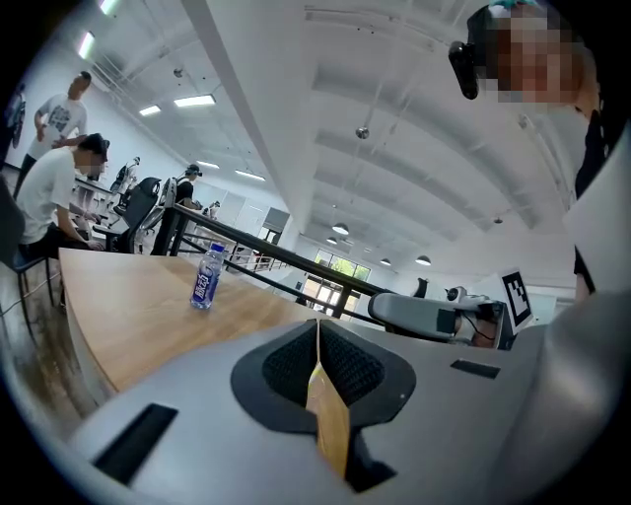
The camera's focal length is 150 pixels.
Compute the norm of the vector from the white ceiling at pixel (393, 119) to the surface at (390, 152). [m] -> 0.84 meters
Depth comparison between the white ceiling at pixel (393, 119) and the surface at (425, 181): which is farther? -> the surface at (425, 181)
Q: distance between the surface at (244, 171) and the surface at (217, 256), in m? -> 5.47 meters
